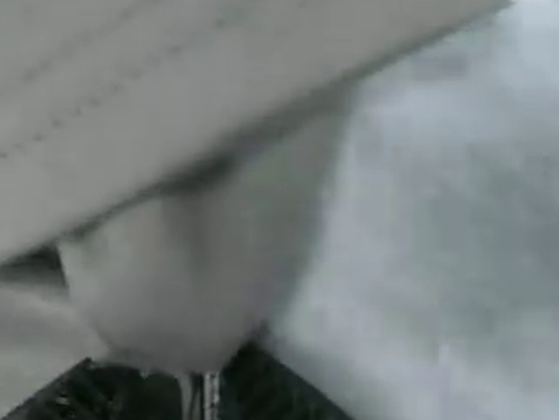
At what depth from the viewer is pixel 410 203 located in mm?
115

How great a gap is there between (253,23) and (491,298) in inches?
2.23

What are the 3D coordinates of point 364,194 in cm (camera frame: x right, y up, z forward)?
(1.2, 0.2, 11.4)

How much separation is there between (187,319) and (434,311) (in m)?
0.038

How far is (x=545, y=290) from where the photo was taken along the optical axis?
121 millimetres

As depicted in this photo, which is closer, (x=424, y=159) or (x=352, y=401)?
(x=424, y=159)

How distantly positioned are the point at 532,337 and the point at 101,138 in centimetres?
7.3

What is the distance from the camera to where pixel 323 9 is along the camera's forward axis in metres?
0.097

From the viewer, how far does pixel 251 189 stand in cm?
11.0

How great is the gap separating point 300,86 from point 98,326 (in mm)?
46

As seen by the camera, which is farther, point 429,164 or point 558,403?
point 558,403

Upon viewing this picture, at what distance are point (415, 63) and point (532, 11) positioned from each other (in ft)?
0.050

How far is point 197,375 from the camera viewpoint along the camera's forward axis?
0.122 m

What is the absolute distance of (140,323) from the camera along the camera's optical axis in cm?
11.4

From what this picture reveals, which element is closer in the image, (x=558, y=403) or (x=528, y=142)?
(x=528, y=142)

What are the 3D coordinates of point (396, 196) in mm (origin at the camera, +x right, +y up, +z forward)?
(17, 2, 114)

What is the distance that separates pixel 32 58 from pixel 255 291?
0.045 meters

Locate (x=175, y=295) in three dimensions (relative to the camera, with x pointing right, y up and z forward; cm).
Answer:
(-1.5, -1.2, 11.3)

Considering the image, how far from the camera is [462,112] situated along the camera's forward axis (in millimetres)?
108

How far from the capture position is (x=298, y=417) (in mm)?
107

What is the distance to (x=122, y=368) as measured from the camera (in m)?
0.116
